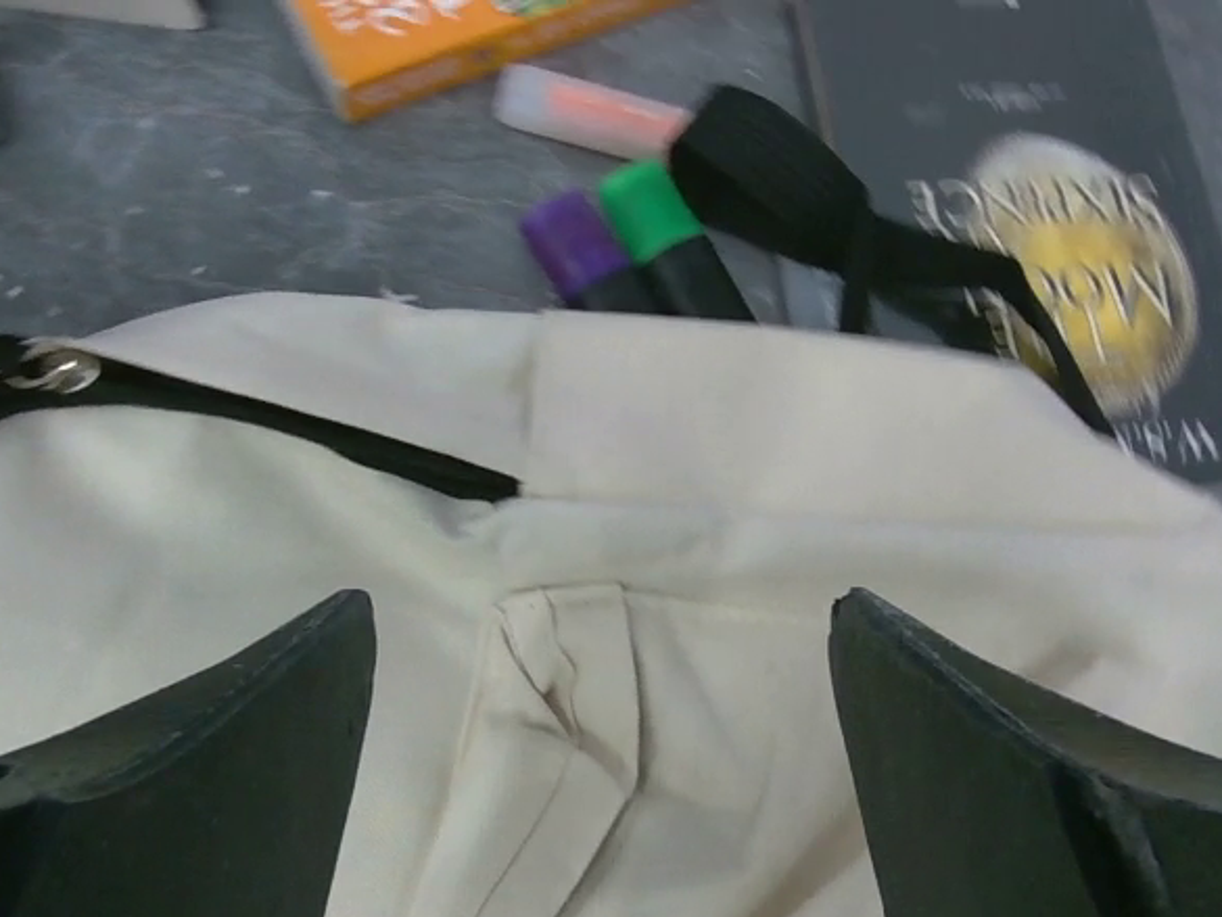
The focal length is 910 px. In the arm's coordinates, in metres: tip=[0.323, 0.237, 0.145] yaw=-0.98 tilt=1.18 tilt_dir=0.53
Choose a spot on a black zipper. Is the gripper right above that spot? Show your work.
Black zipper: at (126, 385)
Going straight down, the gripper lands at: (554, 663)
Error right in the picture: about -0.101 m
Error up in the picture: about 0.057 m
Picture right, in the arm's axes = (cos(yaw), sin(yaw)) = (cos(-0.98), sin(-0.98)) = (0.557, -0.830)
Picture up, in the arm's axes = (-sin(yaw), cos(yaw)) = (0.830, 0.557)
Move = error right * picture right + error up * picture up = -0.101 * (0.557, -0.830) + 0.057 * (0.830, 0.557) = (-0.009, 0.116) m
New position = tip + move = (0.323, 0.237) + (-0.009, 0.116) = (0.314, 0.353) m
Length of the move = sqrt((-0.009)^2 + 0.116^2) = 0.116 m
Lined up (within 0.02 m)? 0.116 >= 0.02, so no
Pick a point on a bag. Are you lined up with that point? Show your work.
Bag: at (600, 491)
Going straight down, the gripper lands at: (554, 663)
Error right in the picture: about 0.010 m
Error up in the picture: about 0.043 m
Picture right, in the arm's axes = (cos(yaw), sin(yaw)) = (cos(-0.98), sin(-0.98)) = (0.557, -0.830)
Picture up, in the arm's axes = (-sin(yaw), cos(yaw)) = (0.830, 0.557)
Move = error right * picture right + error up * picture up = 0.010 * (0.557, -0.830) + 0.043 * (0.830, 0.557) = (0.041, 0.016) m
New position = tip + move = (0.323, 0.237) + (0.041, 0.016) = (0.364, 0.253) m
Length of the move = sqrt(0.041^2 + 0.016^2) = 0.044 m
Lined up (within 0.02 m)? 0.044 >= 0.02, so no
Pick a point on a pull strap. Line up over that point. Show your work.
Pull strap: at (767, 182)
Going straight down, the gripper lands at: (554, 663)
Error right in the picture: about 0.062 m
Error up in the picture: about 0.148 m
Picture right, in the arm's axes = (cos(yaw), sin(yaw)) = (cos(-0.98), sin(-0.98)) = (0.557, -0.830)
Picture up, in the arm's axes = (-sin(yaw), cos(yaw)) = (0.830, 0.557)
Move = error right * picture right + error up * picture up = 0.062 * (0.557, -0.830) + 0.148 * (0.830, 0.557) = (0.157, 0.031) m
New position = tip + move = (0.323, 0.237) + (0.157, 0.031) = (0.480, 0.268) m
Length of the move = sqrt(0.157^2 + 0.031^2) = 0.160 m
Lined up to begin with (within 0.02 m)? 0.160 >= 0.02, so no
